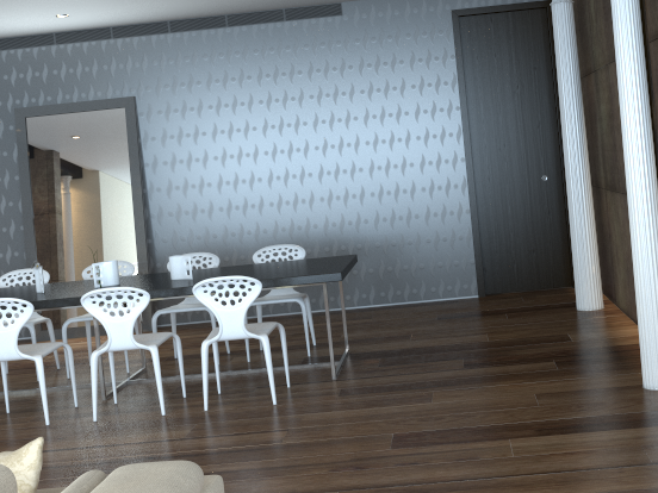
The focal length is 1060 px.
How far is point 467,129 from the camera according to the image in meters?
10.2

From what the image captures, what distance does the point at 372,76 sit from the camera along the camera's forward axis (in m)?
10.2

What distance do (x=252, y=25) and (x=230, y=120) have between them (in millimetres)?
955

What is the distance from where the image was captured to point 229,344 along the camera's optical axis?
29.9 ft

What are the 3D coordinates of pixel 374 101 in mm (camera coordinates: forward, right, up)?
(10245, 448, 1413)

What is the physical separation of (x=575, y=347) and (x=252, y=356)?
101 inches

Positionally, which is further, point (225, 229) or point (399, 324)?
point (225, 229)

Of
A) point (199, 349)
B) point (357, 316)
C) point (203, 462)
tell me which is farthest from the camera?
point (357, 316)

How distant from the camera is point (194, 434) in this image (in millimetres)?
6156

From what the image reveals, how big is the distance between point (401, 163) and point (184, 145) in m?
2.14

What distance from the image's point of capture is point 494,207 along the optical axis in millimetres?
10296

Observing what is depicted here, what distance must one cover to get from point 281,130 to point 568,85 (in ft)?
9.82

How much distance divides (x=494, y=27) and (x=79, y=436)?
5.81 metres

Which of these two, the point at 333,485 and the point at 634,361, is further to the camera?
the point at 634,361

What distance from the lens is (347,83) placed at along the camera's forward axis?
10.3m

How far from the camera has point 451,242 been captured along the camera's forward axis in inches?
405

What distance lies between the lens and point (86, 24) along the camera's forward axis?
10.2 m

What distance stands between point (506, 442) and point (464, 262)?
16.9 feet

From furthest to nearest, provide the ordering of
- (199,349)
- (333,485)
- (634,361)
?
(199,349) → (634,361) → (333,485)

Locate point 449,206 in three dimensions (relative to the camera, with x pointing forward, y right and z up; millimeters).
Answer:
(10261, 1182, 390)

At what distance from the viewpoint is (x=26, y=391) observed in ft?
26.1

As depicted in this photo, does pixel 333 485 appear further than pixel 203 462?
No

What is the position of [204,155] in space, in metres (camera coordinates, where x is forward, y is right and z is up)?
(10.48, -1.22, 0.90)
